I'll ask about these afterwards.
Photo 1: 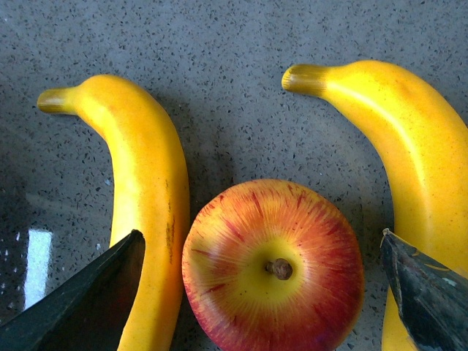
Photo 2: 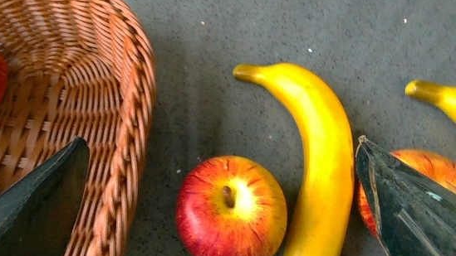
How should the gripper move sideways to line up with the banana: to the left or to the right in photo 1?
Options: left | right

left

